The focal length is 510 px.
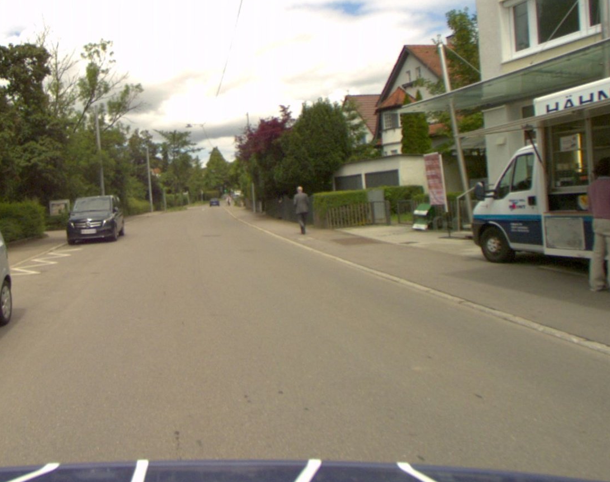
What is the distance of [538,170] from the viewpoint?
9.50m

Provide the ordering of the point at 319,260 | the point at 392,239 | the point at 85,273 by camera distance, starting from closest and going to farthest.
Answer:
1. the point at 85,273
2. the point at 319,260
3. the point at 392,239

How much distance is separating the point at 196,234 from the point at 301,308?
1480 cm

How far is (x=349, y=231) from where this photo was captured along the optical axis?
19584 mm

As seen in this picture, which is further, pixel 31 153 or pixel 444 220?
pixel 31 153

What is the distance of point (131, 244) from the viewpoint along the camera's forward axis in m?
18.0

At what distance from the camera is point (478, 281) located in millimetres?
9845

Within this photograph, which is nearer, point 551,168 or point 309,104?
point 551,168

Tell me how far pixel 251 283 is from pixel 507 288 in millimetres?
4066

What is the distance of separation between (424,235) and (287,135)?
39.1 feet

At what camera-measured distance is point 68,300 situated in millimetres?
8021

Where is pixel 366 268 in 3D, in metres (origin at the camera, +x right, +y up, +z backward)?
(1.10, -0.56, -11.94)

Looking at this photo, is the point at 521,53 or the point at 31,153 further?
the point at 31,153

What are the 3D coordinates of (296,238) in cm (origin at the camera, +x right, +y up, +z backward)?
(-51, 9, -1871)

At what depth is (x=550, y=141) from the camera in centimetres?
919

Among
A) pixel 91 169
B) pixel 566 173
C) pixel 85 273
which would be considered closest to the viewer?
pixel 566 173

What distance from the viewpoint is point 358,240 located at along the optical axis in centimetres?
1693

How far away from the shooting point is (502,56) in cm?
1520

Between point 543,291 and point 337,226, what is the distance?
11746 mm

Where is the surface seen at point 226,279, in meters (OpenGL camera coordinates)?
(-1.66, -0.80, -10.45)

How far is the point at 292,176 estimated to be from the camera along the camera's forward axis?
89.6 feet

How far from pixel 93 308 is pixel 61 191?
89.6 feet

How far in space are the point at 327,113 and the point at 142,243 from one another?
45.4 feet
